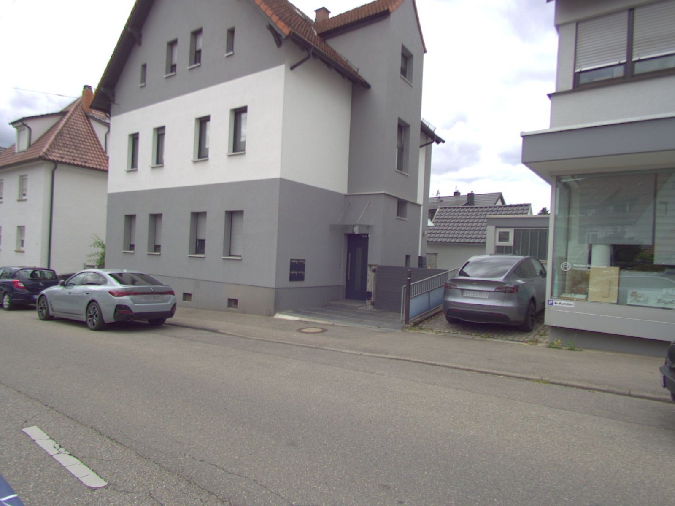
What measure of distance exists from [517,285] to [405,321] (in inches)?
143

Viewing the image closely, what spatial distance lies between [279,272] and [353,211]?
406 centimetres

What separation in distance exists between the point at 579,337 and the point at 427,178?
1472cm

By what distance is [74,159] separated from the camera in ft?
75.0

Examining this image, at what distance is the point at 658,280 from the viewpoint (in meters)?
8.61

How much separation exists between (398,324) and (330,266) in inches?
148

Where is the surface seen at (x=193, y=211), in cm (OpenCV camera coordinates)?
(-500, -140, 1431)

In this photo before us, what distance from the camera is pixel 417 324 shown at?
10.5 meters

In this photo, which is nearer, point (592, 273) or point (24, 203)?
point (592, 273)

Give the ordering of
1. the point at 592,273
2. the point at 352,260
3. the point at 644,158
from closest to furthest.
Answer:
1. the point at 644,158
2. the point at 592,273
3. the point at 352,260

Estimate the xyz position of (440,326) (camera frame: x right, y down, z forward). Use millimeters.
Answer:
(2498, 1739, 10505)

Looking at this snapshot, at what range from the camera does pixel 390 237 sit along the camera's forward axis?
1480cm

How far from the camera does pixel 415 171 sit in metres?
16.8

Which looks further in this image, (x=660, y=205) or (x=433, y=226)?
(x=433, y=226)

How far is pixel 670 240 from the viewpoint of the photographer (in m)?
7.92

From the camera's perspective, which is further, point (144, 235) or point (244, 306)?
point (144, 235)

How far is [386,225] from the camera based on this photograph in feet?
47.8

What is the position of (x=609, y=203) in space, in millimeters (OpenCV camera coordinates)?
(5194, -919, 8447)

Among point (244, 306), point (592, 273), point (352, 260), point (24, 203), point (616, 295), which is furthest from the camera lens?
point (24, 203)

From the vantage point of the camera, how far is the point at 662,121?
687 centimetres

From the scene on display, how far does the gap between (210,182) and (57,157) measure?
1400cm

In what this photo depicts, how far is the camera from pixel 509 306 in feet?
30.2

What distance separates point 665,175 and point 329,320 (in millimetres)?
7826
